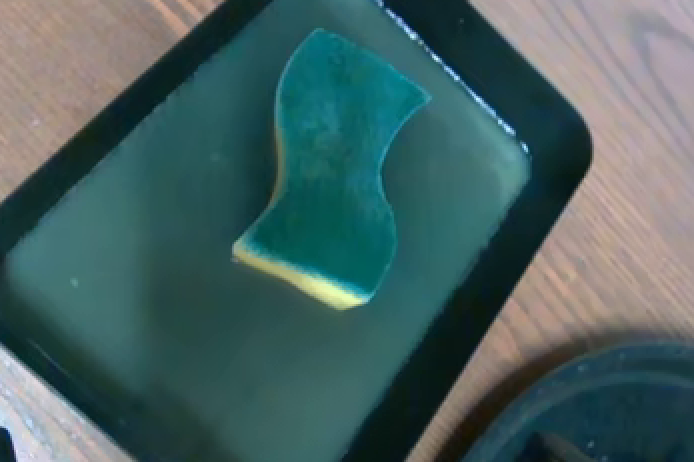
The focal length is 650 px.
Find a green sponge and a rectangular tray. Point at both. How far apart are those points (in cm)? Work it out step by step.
Green sponge: pixel (317, 241), depth ≈ 28.3 cm
Rectangular tray: pixel (99, 281), depth ≈ 27.8 cm
Difference across the image ≈ 9.5 cm
Depth difference = 28.3 − 27.8 = 0.5 cm
Distance = √(difference across the image² + depth difference²) = √(9.5² + 0.5²) = 9.5 cm
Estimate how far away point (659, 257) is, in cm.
38.7
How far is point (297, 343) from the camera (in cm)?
30.1
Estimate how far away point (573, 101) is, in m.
0.392
